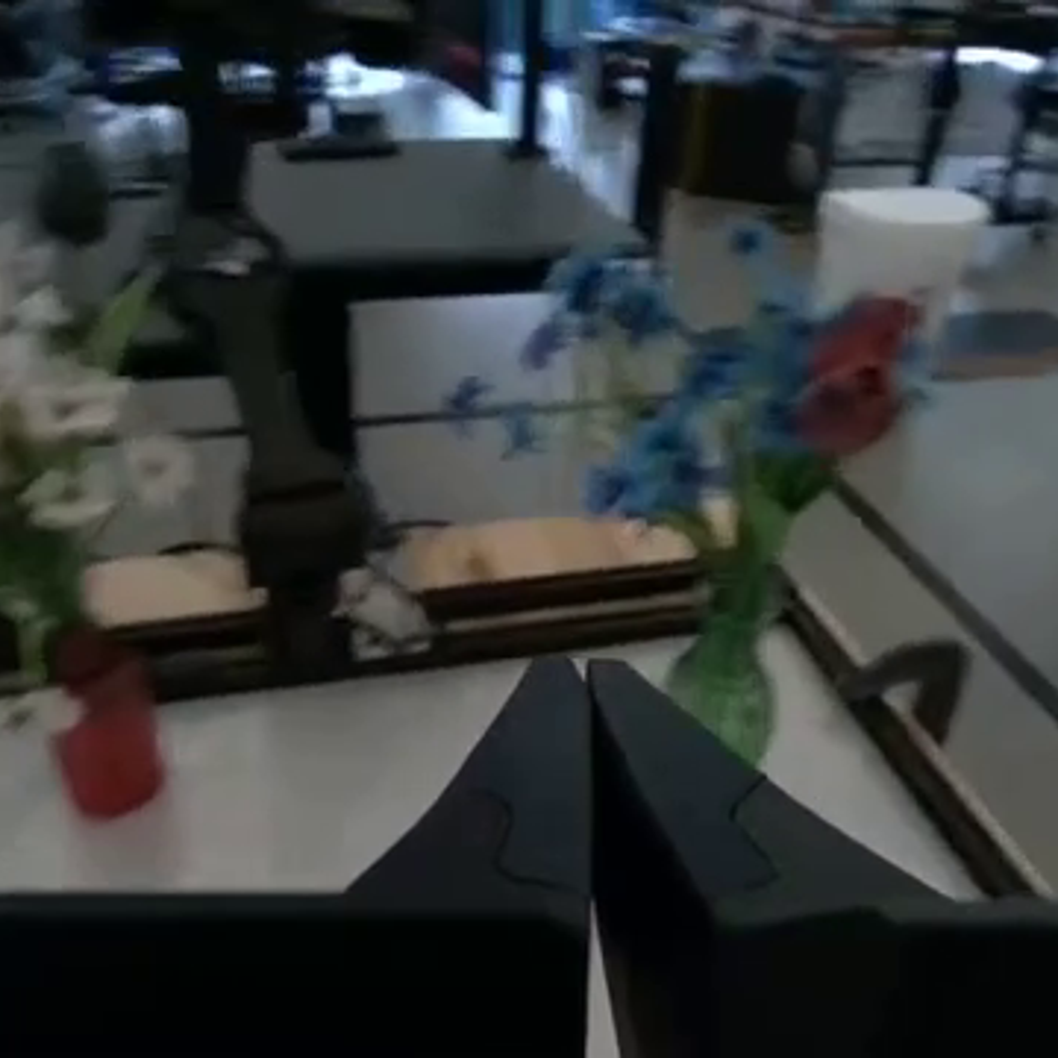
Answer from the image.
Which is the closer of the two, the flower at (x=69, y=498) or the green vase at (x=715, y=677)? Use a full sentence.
Checking the flower at (x=69, y=498) against the green vase at (x=715, y=677), the one with less depth is the flower.
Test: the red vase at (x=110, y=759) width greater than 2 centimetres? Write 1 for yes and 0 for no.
1
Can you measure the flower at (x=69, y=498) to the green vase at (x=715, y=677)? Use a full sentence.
The vector from the flower at (x=69, y=498) to the green vase at (x=715, y=677) has a length of 36 centimetres.
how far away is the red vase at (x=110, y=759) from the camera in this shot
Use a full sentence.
The red vase at (x=110, y=759) lies at roughly 55 centimetres from the camera.
